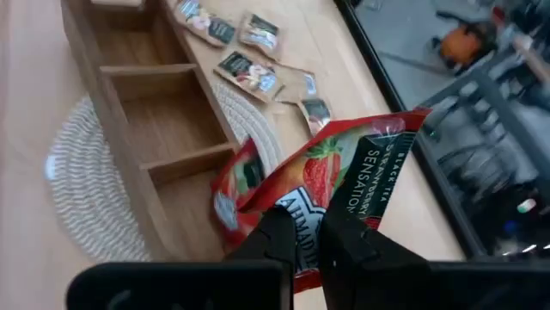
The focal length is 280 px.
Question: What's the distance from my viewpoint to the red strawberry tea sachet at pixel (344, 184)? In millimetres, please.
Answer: 99 mm or so.

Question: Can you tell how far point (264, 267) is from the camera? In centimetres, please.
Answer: Approximately 3.5 cm.

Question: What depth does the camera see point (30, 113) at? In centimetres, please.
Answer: Its depth is about 20.4 cm.

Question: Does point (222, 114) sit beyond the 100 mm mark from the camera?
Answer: Yes

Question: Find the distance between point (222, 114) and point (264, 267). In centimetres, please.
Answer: ~20.4 cm

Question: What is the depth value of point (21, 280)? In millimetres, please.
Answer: The depth is 163 mm.

